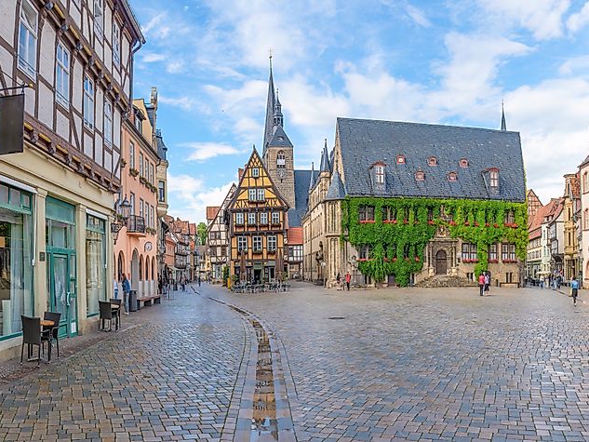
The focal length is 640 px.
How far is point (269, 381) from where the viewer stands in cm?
1012

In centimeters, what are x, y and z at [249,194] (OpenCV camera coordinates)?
(-458, -268, 6640)

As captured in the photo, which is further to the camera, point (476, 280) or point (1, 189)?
point (476, 280)

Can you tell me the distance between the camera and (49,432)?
691cm

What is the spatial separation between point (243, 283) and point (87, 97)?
3454 cm

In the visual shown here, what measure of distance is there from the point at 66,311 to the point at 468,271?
50.7m

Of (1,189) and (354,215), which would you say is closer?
(1,189)

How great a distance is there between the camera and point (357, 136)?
64162 millimetres

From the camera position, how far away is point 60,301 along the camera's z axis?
15.8m

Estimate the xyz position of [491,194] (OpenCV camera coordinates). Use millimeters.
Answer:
(19784, -2704, 64040)

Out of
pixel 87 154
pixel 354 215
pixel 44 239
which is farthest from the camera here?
pixel 354 215

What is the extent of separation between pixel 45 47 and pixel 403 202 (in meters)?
49.3

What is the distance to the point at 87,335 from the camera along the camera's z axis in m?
16.5

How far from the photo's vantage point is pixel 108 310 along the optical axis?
1755cm

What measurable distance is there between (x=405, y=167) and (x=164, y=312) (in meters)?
40.6

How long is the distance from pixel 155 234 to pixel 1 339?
2543 cm

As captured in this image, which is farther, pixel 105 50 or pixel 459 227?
pixel 459 227

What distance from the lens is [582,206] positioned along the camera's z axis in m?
52.1

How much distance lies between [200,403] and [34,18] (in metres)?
9.18

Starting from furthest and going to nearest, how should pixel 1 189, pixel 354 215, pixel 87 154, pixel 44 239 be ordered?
1. pixel 354 215
2. pixel 87 154
3. pixel 44 239
4. pixel 1 189

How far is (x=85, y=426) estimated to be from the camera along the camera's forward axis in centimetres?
714

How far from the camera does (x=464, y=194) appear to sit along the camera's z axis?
6334cm

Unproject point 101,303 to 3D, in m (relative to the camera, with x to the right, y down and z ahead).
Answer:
(-5.20, 2.24, 17.56)
